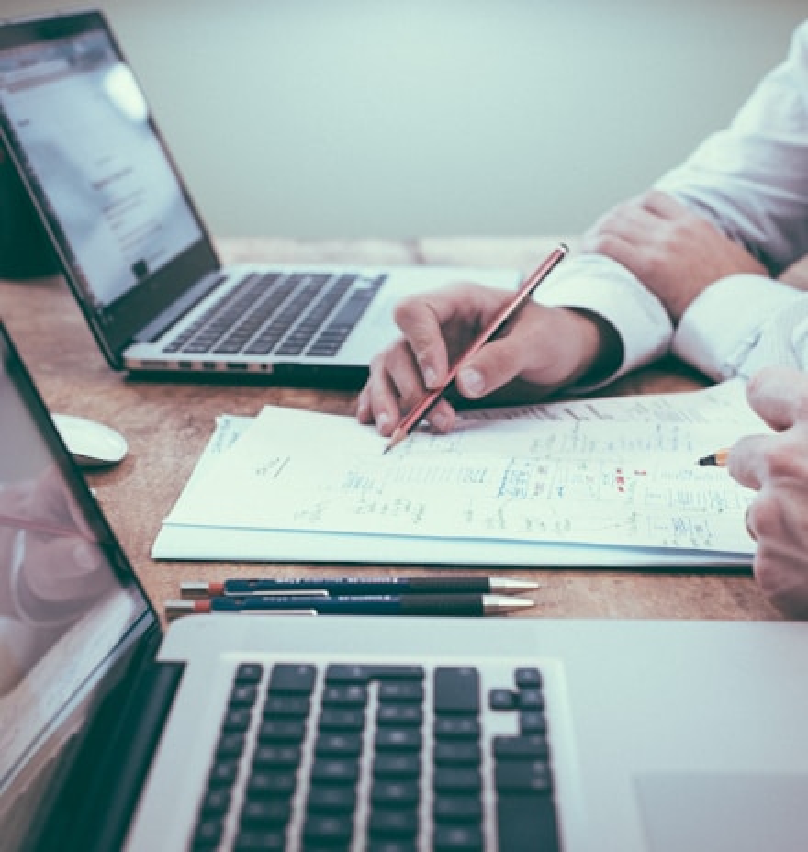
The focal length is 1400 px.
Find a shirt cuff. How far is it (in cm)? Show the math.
Location: (612, 307)
Opposite edges: (562, 265), (663, 353)
Apparent size = √((663 - 562)² + (353 - 265)²) = 134 px
True size ≈ 7.5 cm
Distance = focal length × true size / apparent size = 1400 × 7.5 / 134 = 78.4 cm
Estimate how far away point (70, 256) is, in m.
0.75
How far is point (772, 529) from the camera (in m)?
0.56
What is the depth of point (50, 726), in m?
0.50
